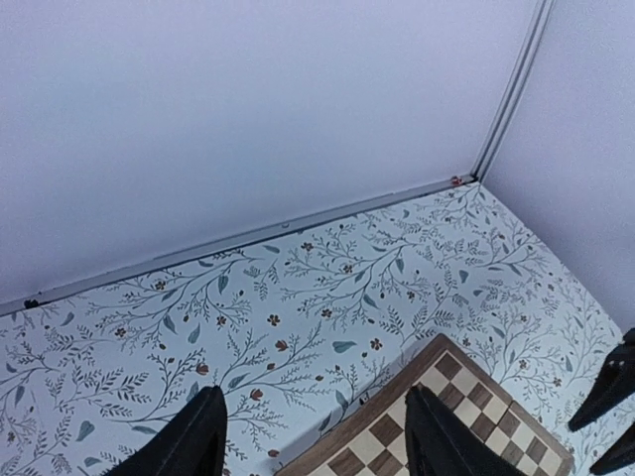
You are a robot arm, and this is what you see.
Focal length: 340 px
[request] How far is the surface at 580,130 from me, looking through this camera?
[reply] Maybe 542 millimeters.
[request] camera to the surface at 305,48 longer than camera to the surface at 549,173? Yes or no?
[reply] no
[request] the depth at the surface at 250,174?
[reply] 493 millimeters.
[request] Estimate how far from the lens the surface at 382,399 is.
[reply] About 357 millimeters.
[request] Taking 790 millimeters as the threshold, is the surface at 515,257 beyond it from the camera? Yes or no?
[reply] no
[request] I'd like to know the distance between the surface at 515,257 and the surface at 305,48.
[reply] About 540 millimeters, straight-line.
